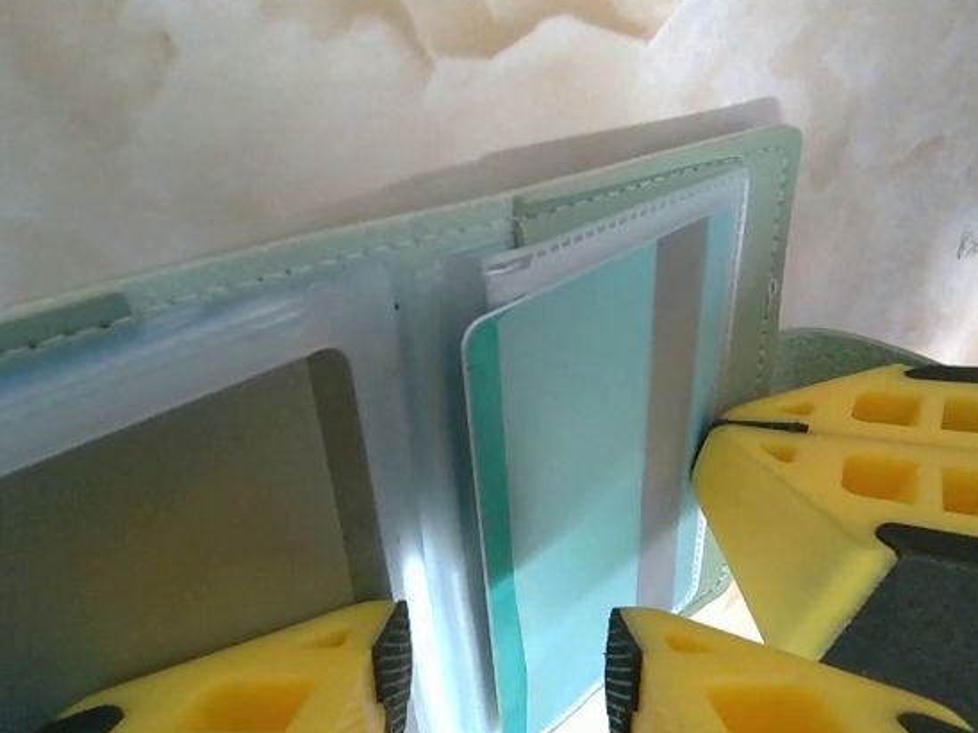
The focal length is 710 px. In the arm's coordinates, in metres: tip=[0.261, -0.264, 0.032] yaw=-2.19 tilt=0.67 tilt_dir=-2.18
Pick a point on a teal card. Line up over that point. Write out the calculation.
Teal card: at (568, 485)
Spot straight below the gripper: (456, 589)
Error right in the picture ≈ 0.020 m
Error up in the picture ≈ 0.010 m
Picture right, in the arm's axes = (cos(yaw), sin(yaw)) = (cos(-2.19), sin(-2.19)) = (-0.580, -0.814)
Picture up, in the arm's axes = (-sin(yaw), cos(yaw)) = (0.814, -0.580)
Move = error right × picture right + error up × picture up = 0.020 × (-0.580, -0.814) + 0.010 × (0.814, -0.580) = (-0.003, -0.022) m
New position = tip + move = (0.261, -0.264) + (-0.003, -0.022) = (0.258, -0.286) m
Length of the move = √((-0.003)² + (-0.022)²) = 0.022 m
Lined up before moving (within 0.02 m)? 0.022 ≥ 0.02, so no
